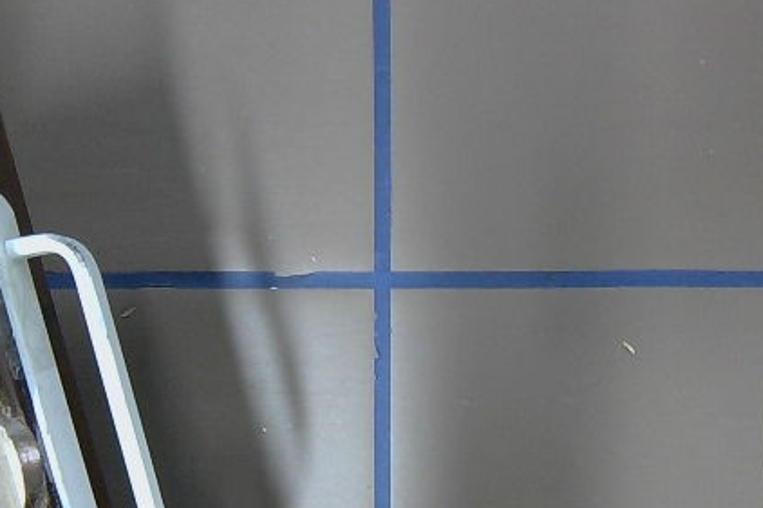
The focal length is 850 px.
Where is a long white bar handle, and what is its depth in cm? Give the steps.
Location: (9, 248)
Endpoints: (38, 430), (134, 404)
Size in the image = sqrt((134 - 38)^2 + (430 - 404)^2) = 99 px
True size ≈ 4.0 cm
Distance = focal length * true size / size in the image = 850 * 4.0 / 99 = 34.3 cm
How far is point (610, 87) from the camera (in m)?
0.48
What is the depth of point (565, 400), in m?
0.50
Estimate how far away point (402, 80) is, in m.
0.48
